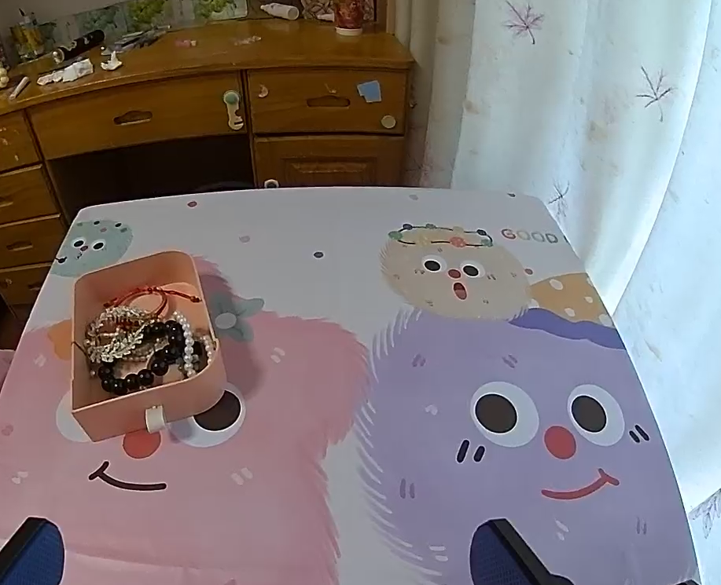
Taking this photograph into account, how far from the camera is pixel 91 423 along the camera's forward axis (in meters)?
0.340

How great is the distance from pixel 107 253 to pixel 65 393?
0.690ft

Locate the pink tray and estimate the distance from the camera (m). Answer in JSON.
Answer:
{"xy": [148, 414], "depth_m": 0.349}

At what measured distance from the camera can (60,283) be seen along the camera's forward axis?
0.496 m

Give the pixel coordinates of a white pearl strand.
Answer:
(189, 349)

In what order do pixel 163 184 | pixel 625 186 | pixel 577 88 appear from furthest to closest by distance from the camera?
pixel 163 184 → pixel 577 88 → pixel 625 186

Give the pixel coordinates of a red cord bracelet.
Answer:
[151,290]

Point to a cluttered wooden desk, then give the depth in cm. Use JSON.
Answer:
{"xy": [184, 83], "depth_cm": 90.1}

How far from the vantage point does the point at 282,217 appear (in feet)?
1.963

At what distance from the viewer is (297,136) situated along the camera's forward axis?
1028 millimetres

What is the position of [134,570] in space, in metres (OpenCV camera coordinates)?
(-0.162, 0.202, 0.283)

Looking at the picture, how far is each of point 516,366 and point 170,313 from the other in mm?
351

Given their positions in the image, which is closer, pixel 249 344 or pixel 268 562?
pixel 268 562

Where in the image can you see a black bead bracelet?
[154,369]

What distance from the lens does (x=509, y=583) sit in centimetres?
8.8

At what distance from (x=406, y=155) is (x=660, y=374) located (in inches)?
32.54

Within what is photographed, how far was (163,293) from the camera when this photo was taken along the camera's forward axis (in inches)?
18.95

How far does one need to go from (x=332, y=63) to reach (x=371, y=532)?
88.0 centimetres

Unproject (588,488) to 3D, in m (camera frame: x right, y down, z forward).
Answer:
(0.208, 0.157, 0.368)

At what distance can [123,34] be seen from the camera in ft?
4.026

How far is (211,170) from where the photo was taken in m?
1.363

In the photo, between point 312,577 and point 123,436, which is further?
point 123,436
